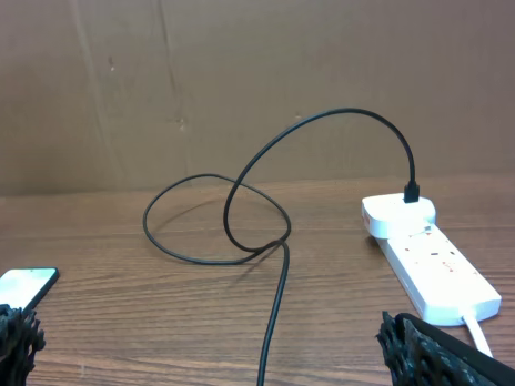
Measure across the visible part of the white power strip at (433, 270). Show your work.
Actual size: about 17.2 cm
Opposite edges: (380, 197), (483, 337)
Size in the image = sqrt((483 - 380)^2 + (337 - 197)^2) = 174 px
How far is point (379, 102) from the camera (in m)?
0.543
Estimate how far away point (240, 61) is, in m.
0.553
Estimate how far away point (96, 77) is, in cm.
60.5
